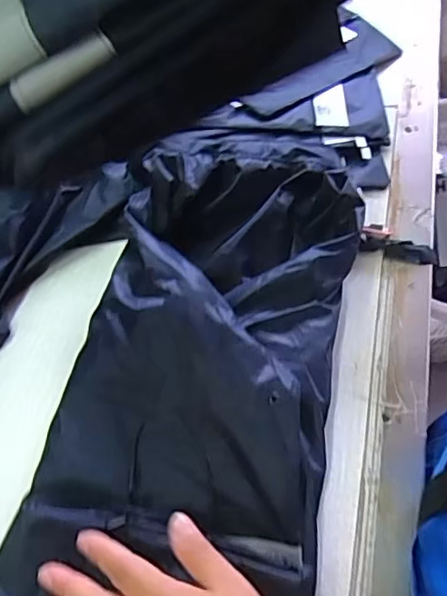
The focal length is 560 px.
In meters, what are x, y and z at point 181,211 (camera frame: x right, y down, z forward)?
(-0.042, -0.088, 0.541)

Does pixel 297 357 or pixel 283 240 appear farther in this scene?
pixel 283 240

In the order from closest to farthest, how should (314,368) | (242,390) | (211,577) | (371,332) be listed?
(211,577), (242,390), (314,368), (371,332)

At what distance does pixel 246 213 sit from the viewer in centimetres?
56.3

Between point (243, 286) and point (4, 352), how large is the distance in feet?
0.734

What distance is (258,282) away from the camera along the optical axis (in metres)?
0.504

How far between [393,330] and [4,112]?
1.372 ft

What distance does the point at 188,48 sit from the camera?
0.251 meters

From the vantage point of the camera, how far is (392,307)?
0.554 metres

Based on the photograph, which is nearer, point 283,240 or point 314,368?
point 314,368

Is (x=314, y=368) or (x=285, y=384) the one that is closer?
(x=285, y=384)

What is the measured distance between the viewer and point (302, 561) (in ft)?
1.340

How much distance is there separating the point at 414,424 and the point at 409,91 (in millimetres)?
465

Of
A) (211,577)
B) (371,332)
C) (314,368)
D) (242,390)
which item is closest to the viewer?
(211,577)

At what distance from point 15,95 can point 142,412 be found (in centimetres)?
26.7

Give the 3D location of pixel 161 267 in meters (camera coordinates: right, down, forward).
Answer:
(-0.053, -0.028, 0.471)

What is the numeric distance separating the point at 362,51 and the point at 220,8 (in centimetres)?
56.5

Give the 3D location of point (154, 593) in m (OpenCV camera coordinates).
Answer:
(-0.041, 0.174, 0.350)

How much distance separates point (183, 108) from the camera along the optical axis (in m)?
0.275

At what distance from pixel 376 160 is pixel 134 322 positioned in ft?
1.194

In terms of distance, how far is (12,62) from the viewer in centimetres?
24.9

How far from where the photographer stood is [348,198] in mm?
541

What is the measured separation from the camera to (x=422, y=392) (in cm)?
51.0
